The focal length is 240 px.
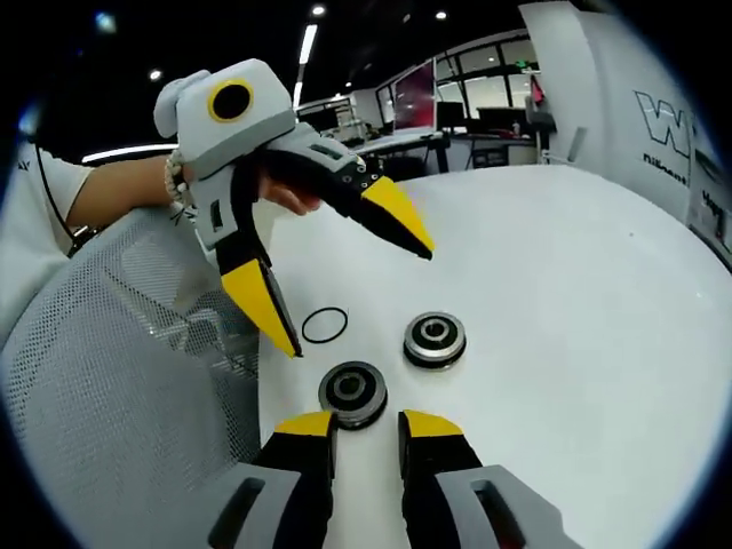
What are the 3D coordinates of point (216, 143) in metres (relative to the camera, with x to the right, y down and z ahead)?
(-0.088, -0.085, 0.100)

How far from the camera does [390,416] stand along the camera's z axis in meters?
0.132

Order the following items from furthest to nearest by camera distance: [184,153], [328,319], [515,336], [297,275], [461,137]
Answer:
[461,137] → [297,275] → [328,319] → [515,336] → [184,153]

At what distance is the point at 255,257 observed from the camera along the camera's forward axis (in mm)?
101

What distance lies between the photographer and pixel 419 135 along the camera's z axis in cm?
52.3

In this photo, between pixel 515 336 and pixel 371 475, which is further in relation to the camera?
pixel 515 336

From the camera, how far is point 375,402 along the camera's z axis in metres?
0.125

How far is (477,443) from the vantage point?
105 millimetres

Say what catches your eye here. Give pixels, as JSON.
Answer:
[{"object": "grey mesh chair", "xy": [127, 379]}, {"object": "loose black rubber ring", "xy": [326, 326]}]

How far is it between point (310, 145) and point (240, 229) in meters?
0.067

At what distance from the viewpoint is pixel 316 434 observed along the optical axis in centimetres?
8.0

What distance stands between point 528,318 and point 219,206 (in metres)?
0.226

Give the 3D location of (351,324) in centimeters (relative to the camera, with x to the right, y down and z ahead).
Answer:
(-1.5, 2.8, 19.9)

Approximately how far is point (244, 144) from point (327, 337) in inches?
6.15

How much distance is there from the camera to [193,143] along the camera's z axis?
91mm

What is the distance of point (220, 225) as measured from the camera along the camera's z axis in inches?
4.36

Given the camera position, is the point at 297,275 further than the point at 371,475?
Yes

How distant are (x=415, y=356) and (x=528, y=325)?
3.67 inches
